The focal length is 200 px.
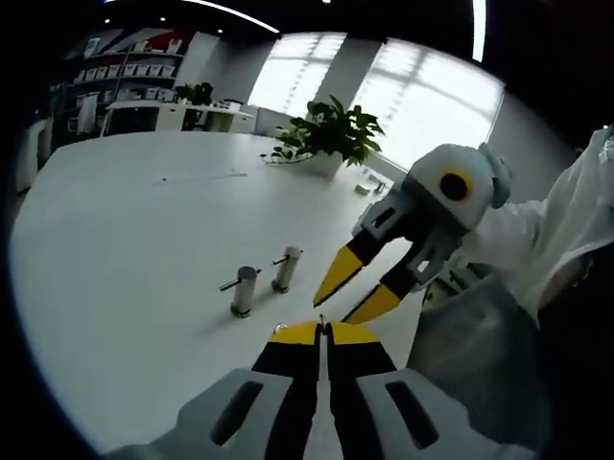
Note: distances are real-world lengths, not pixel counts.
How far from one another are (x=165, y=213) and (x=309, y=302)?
0.293m

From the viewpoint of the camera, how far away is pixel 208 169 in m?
0.495

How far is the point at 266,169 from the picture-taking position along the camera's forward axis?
0.666 meters

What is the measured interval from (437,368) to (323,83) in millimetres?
3299

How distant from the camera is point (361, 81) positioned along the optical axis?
2149mm

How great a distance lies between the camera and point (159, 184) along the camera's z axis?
34.0 cm

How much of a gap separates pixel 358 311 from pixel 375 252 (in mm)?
48

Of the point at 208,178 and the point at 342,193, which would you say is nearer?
the point at 208,178

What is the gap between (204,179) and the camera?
438mm

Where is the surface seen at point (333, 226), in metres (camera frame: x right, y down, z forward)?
(0.033, -0.018, 0.496)

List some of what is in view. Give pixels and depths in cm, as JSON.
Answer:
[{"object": "potted plant", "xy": [331, 134], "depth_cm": 77.5}]

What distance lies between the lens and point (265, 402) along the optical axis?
0.044 metres

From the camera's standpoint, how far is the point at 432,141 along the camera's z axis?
1.948 metres

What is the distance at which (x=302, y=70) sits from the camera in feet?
8.714

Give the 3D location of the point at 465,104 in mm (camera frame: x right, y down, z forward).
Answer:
(1728, -1533, 1569)

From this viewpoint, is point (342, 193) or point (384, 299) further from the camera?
point (342, 193)

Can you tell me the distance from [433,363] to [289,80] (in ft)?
13.139

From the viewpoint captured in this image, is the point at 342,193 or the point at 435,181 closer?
the point at 435,181
